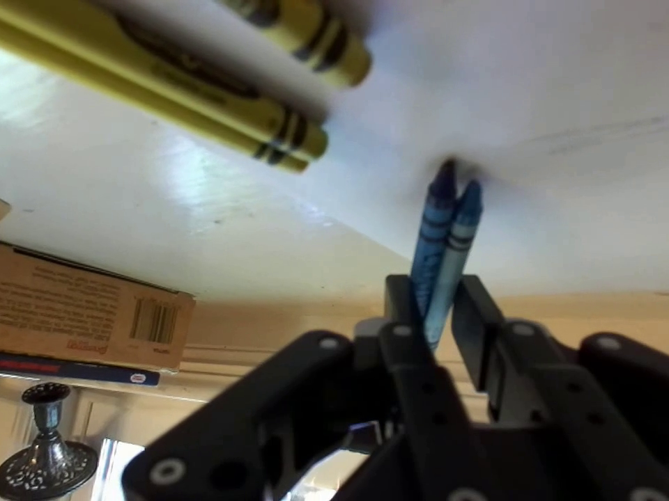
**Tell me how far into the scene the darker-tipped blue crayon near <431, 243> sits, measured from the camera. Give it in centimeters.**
About 14.0 cm

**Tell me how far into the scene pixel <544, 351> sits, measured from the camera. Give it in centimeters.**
About 11.6 cm

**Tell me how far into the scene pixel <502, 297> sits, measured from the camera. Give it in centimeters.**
About 26.6 cm

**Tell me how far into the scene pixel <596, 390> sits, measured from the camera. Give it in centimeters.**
About 9.5 cm

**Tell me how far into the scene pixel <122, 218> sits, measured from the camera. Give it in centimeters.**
About 20.2 cm

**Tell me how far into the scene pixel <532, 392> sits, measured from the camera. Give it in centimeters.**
About 9.8 cm

